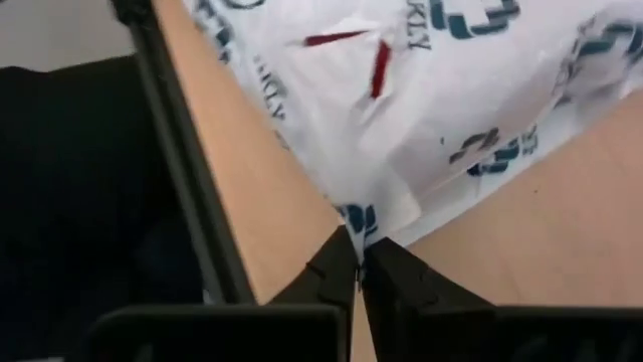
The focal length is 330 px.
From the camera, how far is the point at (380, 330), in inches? about 3.0 in
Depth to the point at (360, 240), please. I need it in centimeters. about 8.9 cm
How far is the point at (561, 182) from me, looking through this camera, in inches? about 4.4 in
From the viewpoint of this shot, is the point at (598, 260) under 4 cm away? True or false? false
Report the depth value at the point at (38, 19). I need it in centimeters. about 128.0 cm
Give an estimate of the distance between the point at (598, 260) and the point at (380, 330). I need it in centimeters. about 8.2 cm
